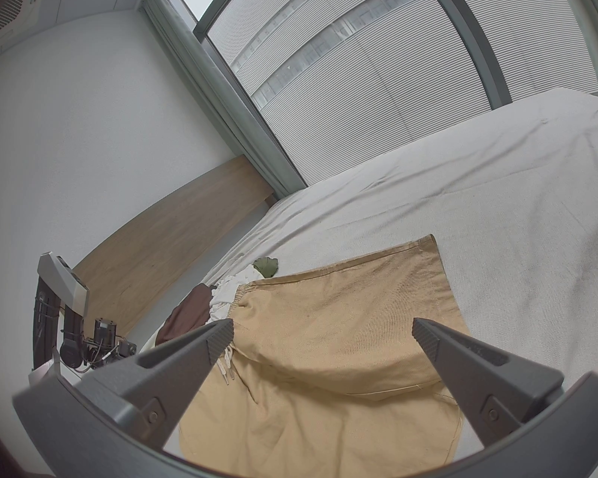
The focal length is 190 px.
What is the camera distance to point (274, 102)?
45.88 inches

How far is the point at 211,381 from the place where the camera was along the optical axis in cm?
34.1

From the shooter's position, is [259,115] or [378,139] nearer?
[378,139]

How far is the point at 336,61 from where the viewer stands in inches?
32.77

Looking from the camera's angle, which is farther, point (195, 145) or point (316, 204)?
point (195, 145)

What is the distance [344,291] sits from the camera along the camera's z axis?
330 millimetres

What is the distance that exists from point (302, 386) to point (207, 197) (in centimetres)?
119.4

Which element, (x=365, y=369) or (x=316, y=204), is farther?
(x=316, y=204)

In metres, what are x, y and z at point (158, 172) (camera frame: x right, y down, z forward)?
(-0.869, -0.387, 1.020)

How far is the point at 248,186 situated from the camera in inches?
54.60

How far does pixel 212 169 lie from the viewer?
1.291 meters

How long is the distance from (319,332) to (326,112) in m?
1.220

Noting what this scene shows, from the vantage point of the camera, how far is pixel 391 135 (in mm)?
958

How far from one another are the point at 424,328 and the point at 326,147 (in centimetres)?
130.9

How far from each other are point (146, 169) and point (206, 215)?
0.471m

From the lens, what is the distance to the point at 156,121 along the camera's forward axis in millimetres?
1014

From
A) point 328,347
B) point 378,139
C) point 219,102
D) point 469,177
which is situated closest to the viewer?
point 328,347

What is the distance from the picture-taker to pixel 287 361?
227 millimetres

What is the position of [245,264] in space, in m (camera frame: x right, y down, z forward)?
(-0.214, 0.104, 0.773)

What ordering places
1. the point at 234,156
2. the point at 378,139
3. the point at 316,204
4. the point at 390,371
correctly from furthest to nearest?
1. the point at 234,156
2. the point at 378,139
3. the point at 316,204
4. the point at 390,371

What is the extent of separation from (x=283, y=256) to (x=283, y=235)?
17.5cm

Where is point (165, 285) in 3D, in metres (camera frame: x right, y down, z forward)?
(-0.685, 0.243, 0.895)

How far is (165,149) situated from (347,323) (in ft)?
4.638
